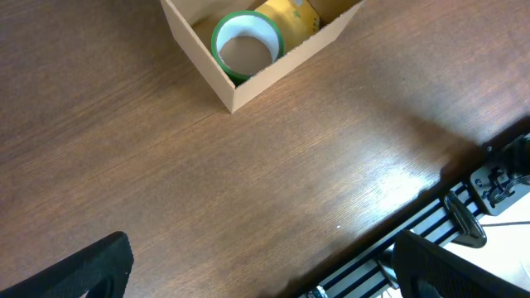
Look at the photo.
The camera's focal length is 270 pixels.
**Question:** Along the tool's pointing axis, how far past the tip is the green tape roll at 247,23? (in cm) Round it. Tell me briefly.
**Answer:** Still 31 centimeters.

**Question:** Is the green tape roll at 247,23 positioned to the left or right of the gripper in this frame? Tell me briefly.
**Answer:** left

**Question:** To line the tool tip up with the green tape roll at 247,23, do you move up or down in the image? Answer in a sentence.
**Answer:** Shift up, then it points at the green tape roll at 247,23.

